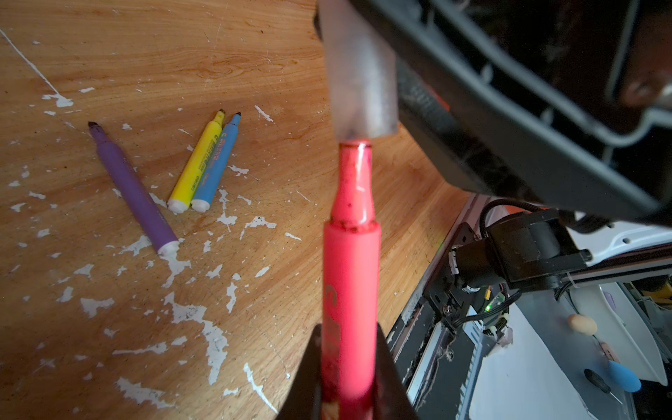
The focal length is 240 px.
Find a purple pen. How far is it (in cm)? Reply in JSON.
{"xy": [148, 215], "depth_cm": 18.5}
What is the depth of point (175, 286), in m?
0.186
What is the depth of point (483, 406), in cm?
29.7
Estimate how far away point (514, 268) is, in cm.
28.0
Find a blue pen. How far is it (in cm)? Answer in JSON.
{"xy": [208, 186], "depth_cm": 21.8}
